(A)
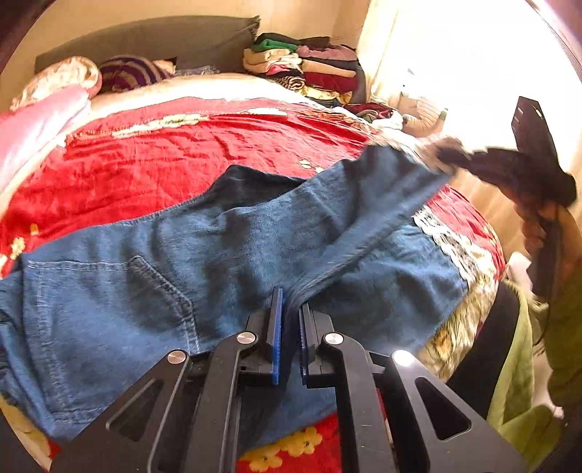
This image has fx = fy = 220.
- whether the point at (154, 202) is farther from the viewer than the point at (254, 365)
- Yes
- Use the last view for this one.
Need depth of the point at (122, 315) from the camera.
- Approx. 10.4 centimetres
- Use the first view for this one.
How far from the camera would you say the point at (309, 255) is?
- Approx. 16.3 centimetres
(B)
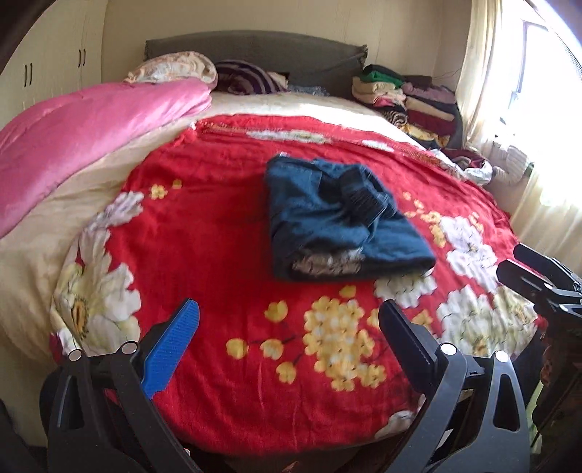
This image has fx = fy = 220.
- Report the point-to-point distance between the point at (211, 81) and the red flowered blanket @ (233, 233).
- Approx. 132.3 centimetres
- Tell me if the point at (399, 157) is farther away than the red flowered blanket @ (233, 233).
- Yes
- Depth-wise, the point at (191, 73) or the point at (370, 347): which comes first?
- The point at (370, 347)
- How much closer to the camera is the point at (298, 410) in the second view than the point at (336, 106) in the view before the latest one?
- 142.1 centimetres
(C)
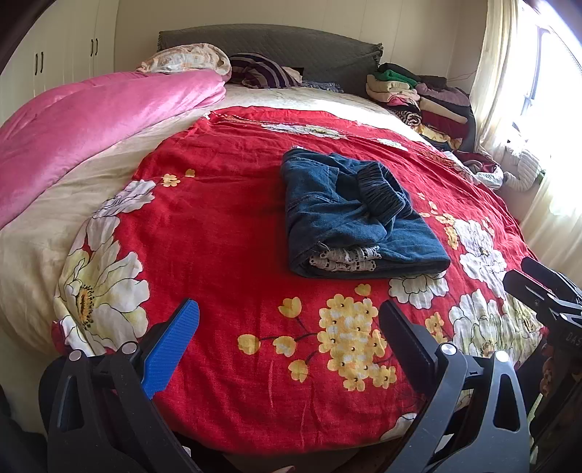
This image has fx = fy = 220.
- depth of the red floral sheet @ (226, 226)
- Approx. 22.5 centimetres
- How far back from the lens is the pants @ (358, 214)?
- Approx. 19.6 centimetres
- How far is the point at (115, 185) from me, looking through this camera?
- Approx. 27.3 centimetres
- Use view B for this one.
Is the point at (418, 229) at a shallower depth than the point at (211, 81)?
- Yes
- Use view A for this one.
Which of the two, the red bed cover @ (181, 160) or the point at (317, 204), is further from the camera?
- The red bed cover @ (181, 160)
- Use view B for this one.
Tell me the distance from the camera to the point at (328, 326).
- Approx. 17.7 centimetres
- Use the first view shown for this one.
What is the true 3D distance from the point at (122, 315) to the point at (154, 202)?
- Approx. 12.7 centimetres
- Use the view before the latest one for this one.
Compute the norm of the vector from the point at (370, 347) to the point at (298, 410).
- Approx. 8.0 centimetres
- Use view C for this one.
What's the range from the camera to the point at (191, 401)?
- Approx. 11.7 centimetres
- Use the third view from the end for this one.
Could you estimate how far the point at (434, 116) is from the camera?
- Approx. 118.2 centimetres
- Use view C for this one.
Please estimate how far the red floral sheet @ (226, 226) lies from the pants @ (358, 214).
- Approx. 13.2 centimetres
